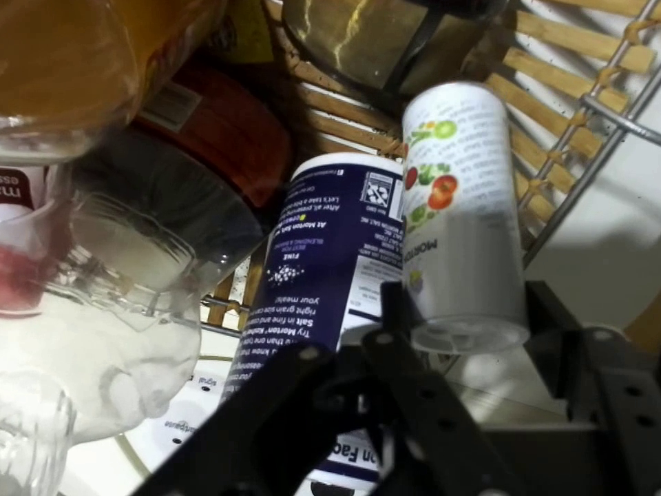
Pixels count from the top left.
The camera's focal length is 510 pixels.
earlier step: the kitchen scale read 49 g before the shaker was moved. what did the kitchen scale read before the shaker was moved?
it read 49 g.

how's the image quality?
a bit soft, with uneven lighting and dark shadows

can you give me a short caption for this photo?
a gripper holds a small white morton shaker above a basket area with other containers around.

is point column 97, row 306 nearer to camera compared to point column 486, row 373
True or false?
True.

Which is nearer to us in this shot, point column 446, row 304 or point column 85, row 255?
Point column 446, row 304.

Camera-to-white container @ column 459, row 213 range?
157 mm.

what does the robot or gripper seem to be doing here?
it seems to be picking up or putting down a small white shaker among other containers.

